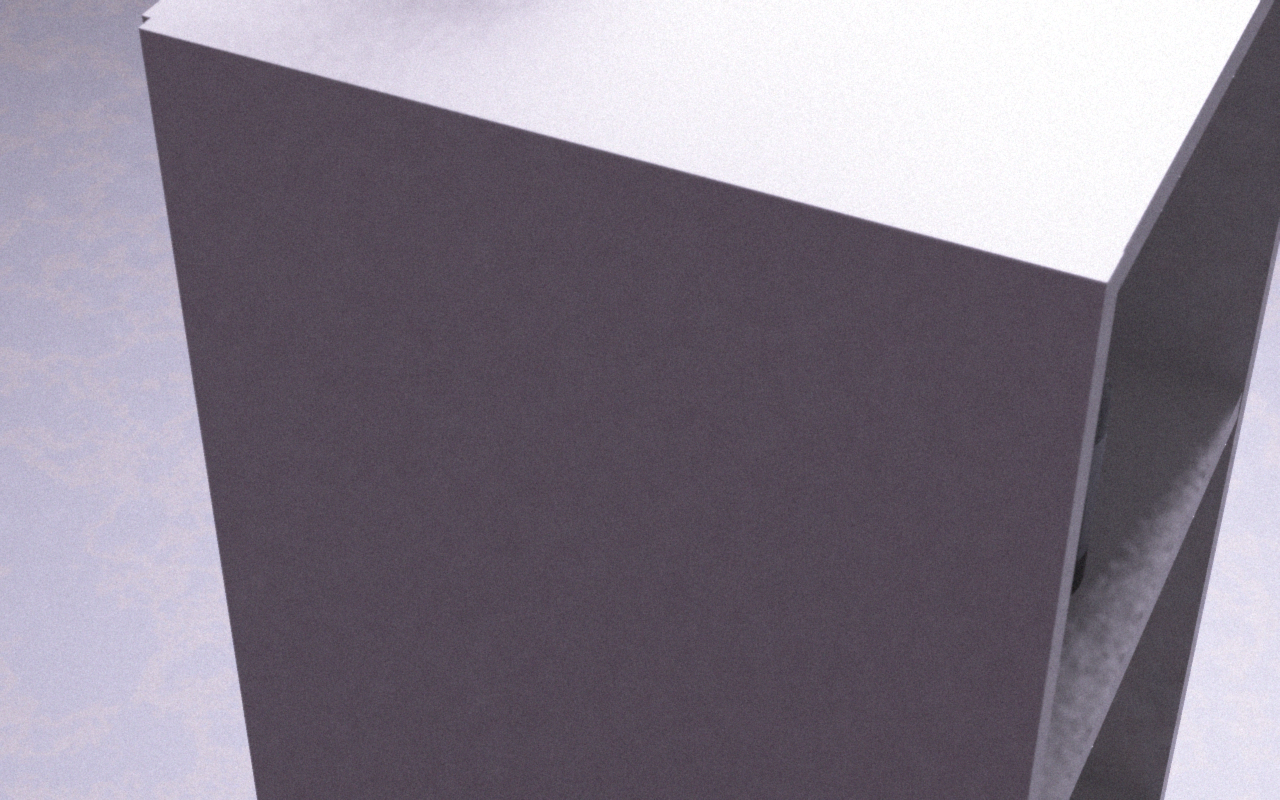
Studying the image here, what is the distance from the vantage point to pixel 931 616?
1.974 ft

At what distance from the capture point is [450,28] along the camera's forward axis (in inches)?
23.79

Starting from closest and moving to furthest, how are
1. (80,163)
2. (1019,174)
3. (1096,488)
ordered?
(1019,174), (1096,488), (80,163)

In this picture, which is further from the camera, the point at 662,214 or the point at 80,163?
the point at 80,163

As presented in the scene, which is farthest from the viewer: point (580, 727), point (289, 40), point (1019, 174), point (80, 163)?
point (80, 163)

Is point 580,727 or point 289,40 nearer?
point 289,40

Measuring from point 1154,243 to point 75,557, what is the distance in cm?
81.4

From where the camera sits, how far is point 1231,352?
829 millimetres

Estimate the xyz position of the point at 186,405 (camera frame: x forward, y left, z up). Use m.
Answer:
(1.540, 0.294, -0.004)

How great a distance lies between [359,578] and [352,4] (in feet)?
0.574

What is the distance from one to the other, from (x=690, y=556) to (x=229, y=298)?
0.145m

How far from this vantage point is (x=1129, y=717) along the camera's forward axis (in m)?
0.953

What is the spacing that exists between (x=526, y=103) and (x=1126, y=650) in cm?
28.4

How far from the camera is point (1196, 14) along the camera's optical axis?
0.609 metres

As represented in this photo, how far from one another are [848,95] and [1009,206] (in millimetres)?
58

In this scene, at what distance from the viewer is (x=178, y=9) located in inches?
24.05

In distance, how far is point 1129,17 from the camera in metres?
0.608

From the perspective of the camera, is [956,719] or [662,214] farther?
[956,719]

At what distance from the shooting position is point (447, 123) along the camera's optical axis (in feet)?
1.891

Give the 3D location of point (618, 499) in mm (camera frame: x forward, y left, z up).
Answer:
(627, 6, -26)

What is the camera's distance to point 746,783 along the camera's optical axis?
2.206 feet

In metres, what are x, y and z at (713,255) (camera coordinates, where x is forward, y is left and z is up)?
(0.564, -0.017, 0.034)

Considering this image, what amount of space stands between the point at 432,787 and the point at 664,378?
0.676 ft
